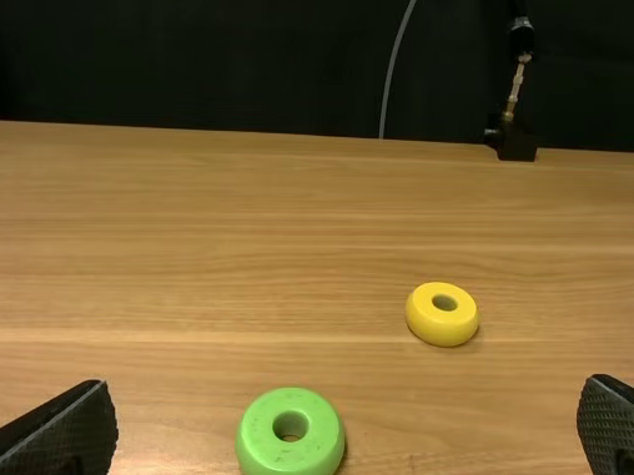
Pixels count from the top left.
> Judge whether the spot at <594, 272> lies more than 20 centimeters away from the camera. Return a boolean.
true
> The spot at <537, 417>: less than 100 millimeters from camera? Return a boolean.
false
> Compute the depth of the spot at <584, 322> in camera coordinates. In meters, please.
The spot at <584, 322> sits about 0.341 meters away.
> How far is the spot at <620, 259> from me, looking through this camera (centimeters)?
Approximately 41.2 centimeters.
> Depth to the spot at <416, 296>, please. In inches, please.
12.8 inches.
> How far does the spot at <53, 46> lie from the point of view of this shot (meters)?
About 0.628 meters from the camera.
